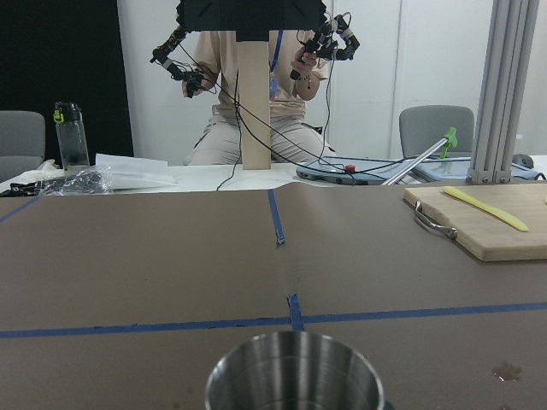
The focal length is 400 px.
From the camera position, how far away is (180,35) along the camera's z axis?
49.38 inches

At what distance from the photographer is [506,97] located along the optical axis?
26.07 inches

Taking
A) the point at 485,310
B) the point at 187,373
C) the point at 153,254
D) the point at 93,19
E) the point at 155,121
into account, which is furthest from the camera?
the point at 155,121

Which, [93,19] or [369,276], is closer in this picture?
[369,276]

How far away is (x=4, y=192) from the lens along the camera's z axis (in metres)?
0.92

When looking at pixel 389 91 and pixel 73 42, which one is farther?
pixel 389 91

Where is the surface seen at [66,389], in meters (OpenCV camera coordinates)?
(-0.138, 0.122, 0.263)

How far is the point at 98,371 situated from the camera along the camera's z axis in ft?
0.92

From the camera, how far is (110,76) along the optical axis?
2.27m

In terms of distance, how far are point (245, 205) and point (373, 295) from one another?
0.30 meters

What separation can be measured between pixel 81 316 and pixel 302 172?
89.5 cm

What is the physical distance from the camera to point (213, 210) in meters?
0.61

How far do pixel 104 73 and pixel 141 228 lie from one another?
2.05m

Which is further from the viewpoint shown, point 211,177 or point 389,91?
point 389,91

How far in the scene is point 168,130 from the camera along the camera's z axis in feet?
8.18

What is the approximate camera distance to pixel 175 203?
2.105ft

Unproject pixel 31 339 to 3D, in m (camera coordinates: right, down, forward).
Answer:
(-0.193, 0.105, 0.315)

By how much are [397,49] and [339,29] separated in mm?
1441

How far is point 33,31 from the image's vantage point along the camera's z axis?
2.16m

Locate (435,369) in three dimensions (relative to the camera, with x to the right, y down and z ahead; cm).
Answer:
(11.2, 11.3, 27.6)

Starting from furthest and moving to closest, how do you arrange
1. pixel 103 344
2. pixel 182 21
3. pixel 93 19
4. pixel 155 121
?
pixel 155 121, pixel 93 19, pixel 182 21, pixel 103 344

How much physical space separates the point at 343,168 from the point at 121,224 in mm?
740

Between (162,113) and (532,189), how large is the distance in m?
2.20
